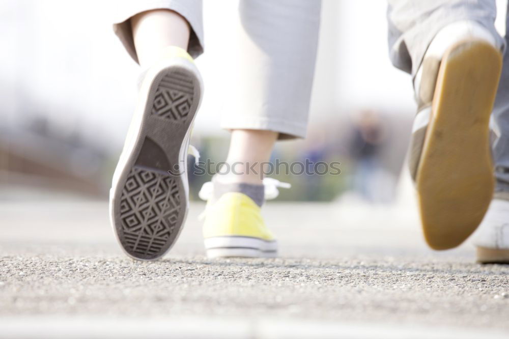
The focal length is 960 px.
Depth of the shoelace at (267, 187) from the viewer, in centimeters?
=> About 131.7 cm.
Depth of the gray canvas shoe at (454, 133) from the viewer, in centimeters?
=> About 110.0 cm.
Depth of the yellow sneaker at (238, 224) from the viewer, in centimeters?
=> About 122.5 cm.
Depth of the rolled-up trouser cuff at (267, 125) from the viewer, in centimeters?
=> About 123.5 cm.
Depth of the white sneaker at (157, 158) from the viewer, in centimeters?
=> About 108.8 cm.
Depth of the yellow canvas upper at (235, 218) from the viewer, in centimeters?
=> About 122.6 cm.
